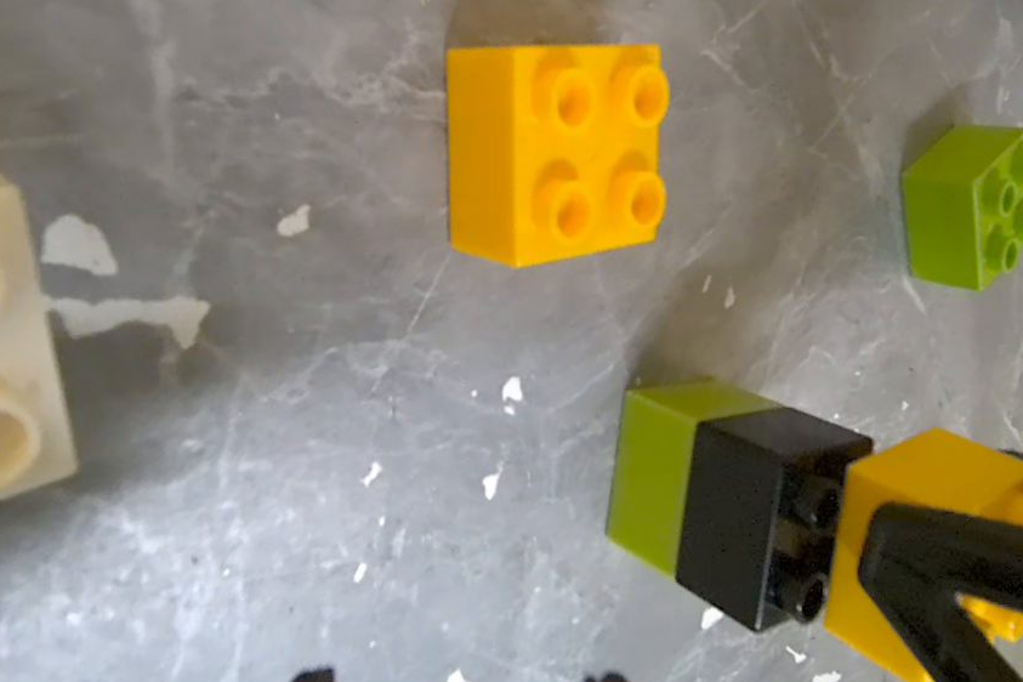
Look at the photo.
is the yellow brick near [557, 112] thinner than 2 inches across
Yep.
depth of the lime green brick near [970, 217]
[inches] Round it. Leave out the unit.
8
